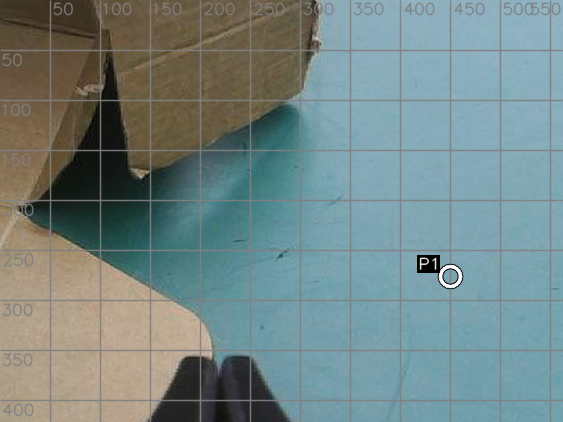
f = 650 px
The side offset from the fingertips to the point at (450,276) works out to 0.091 metres right.
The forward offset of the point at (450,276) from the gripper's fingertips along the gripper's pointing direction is 0.129 metres.
